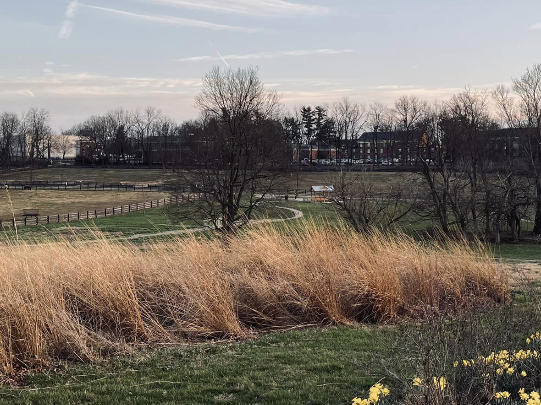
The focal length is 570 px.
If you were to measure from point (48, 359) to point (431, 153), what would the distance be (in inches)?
1361

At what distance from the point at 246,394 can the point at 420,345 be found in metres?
1.47

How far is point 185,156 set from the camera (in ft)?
111

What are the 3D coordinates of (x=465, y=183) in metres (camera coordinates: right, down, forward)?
(11.23, -1.11, 32.42)

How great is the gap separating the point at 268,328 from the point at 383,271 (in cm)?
175

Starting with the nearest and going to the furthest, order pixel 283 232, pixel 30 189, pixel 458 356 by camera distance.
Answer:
1. pixel 458 356
2. pixel 283 232
3. pixel 30 189

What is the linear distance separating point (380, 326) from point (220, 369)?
95.9 inches

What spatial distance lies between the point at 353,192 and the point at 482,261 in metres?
18.8

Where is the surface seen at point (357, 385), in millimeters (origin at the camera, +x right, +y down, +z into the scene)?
(735, 1550, 4817)

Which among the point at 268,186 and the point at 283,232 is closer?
the point at 283,232

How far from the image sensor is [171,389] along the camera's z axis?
4.87 m

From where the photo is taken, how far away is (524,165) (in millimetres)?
40624

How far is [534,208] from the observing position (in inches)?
1486

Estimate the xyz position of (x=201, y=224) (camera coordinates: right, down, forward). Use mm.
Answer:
(-3212, 1025, 27036)

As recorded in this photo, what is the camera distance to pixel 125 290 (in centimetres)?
682

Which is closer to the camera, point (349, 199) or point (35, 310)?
point (35, 310)

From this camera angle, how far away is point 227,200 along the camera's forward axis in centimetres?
2984

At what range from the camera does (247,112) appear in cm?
3294

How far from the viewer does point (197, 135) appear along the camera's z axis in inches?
1584

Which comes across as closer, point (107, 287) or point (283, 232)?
point (107, 287)

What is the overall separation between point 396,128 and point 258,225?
66.2 meters

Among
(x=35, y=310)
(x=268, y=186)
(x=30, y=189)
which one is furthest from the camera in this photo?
(x=30, y=189)

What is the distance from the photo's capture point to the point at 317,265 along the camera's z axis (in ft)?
25.9
